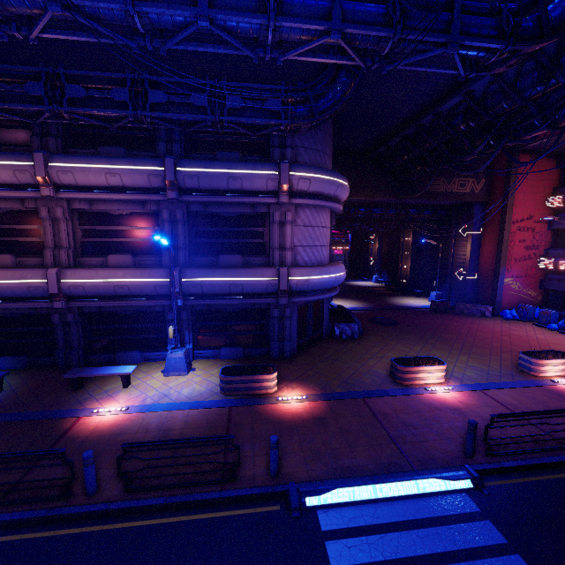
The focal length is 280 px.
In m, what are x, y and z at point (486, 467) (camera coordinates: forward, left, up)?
(7.57, -5.48, -4.96)

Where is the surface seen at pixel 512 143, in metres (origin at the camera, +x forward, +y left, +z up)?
(12.76, -10.39, 6.28)

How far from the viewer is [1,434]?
343 inches

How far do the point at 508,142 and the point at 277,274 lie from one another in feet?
39.3

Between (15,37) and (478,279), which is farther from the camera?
(478,279)

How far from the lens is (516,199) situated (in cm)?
2162

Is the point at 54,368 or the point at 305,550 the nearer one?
the point at 305,550

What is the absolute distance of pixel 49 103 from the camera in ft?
30.0

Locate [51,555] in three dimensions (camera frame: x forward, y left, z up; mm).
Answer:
(5566, 4549, -5384)

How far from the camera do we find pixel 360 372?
1302 centimetres

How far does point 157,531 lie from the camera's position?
6.05 metres

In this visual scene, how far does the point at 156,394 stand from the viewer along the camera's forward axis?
11.0m

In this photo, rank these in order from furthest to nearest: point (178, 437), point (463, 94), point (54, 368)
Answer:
point (54, 368) > point (463, 94) > point (178, 437)

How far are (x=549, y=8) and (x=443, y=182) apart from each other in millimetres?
18089

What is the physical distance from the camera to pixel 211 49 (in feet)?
20.0

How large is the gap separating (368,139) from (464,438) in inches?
691

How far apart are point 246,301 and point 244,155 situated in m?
6.84

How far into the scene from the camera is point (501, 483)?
288 inches

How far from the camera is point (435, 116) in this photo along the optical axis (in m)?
14.1

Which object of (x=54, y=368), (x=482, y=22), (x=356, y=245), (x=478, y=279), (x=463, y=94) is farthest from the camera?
(x=356, y=245)

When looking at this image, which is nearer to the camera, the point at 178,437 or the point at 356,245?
the point at 178,437

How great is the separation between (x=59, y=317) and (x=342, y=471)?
13310mm

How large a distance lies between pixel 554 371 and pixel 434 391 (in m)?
6.22
